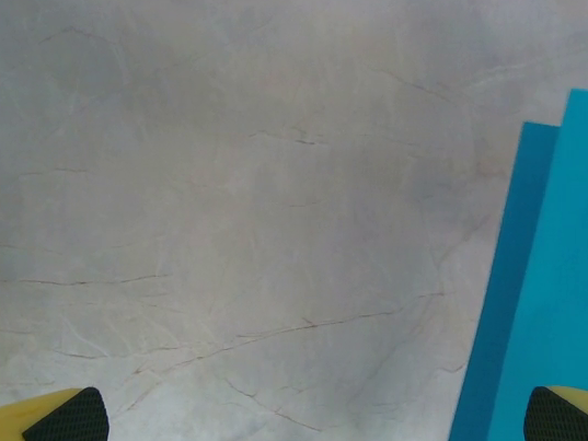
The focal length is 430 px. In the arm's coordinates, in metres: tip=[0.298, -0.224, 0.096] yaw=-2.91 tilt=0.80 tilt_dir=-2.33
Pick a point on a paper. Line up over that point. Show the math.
Paper: pixel (579, 279)
Going straight down, the gripper lands at: (169, 340)
Gap right in the picture ≈ 0.082 m
Gap up in the picture ≈ 0.023 m
Picture right, in the arm's axes = (cos(yaw), sin(yaw)) = (cos(-2.91), sin(-2.91)) = (-0.973, -0.230)
Picture up, in the arm's axes = (-sin(yaw), cos(yaw)) = (0.230, -0.973)
Move = gap right × picture right + gap up × picture up = 0.082 × (-0.973, -0.230) + 0.023 × (0.230, -0.973) = (-0.074, -0.041) m
Goal = tip + move = (0.298, -0.224) + (-0.074, -0.041) = (0.224, -0.265) m
Distance to move = √((-0.074)² + (-0.041)²) = 0.085 m
Lined up to begin with (within 0.02 m)? 0.085 ≥ 0.02, so no
